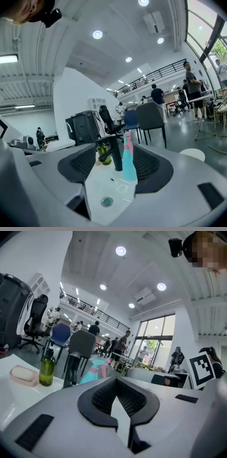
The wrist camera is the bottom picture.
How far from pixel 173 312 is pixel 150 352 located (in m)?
3.181

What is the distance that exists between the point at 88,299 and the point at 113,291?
2757 millimetres

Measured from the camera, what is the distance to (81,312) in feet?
16.905

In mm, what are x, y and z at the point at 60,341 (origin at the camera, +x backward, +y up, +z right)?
(-1276, 73, -1197)

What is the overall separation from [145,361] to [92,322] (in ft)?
17.902

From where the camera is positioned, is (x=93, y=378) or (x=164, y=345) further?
(x=164, y=345)

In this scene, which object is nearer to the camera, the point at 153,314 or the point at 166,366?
the point at 166,366

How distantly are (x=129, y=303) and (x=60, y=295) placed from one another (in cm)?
654.8

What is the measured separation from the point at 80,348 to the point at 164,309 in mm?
5504

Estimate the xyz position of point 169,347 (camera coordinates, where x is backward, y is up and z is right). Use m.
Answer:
(-3.109, -0.167, 3.179)

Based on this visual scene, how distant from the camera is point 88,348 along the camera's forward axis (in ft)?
3.451

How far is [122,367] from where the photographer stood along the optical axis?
235.9cm

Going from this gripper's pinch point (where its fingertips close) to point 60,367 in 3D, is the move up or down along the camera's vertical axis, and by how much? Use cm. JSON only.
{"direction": "down", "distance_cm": 39.3}

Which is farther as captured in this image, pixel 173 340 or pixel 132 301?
pixel 132 301

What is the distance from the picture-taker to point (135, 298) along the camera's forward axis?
15.688 feet

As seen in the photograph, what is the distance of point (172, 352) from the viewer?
2631 millimetres

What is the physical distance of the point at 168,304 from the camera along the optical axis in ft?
10.194

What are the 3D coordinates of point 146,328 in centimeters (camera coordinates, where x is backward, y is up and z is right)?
(-533.1, 139.5, 283.7)

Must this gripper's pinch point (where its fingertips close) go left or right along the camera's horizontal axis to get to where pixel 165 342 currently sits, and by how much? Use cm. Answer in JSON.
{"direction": "right", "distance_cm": 314.4}

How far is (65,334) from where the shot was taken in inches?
53.41

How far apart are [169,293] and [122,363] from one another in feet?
17.001

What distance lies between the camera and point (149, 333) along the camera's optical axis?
4.869 m

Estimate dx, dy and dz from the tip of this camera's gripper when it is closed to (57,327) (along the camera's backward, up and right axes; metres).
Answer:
(-1.121, 0.424, -1.269)

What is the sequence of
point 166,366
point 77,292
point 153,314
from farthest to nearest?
point 77,292, point 153,314, point 166,366

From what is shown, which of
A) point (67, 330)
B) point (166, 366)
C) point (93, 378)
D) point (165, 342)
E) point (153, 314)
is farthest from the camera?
point (153, 314)

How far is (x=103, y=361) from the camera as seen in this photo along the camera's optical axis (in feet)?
0.809

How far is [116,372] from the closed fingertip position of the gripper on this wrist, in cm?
238.1
